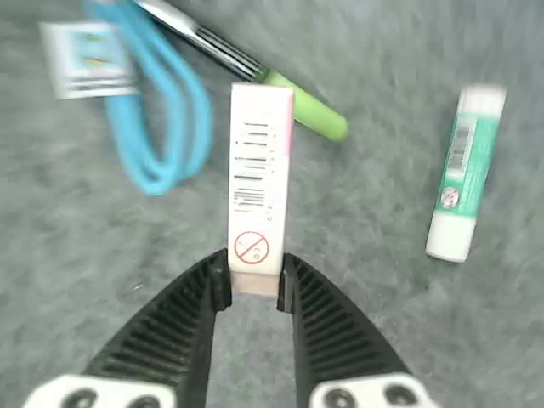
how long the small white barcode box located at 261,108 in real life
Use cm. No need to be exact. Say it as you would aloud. six centimetres
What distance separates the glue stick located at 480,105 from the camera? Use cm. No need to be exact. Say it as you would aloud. eighteen centimetres
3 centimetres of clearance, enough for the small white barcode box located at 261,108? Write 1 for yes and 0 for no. 1
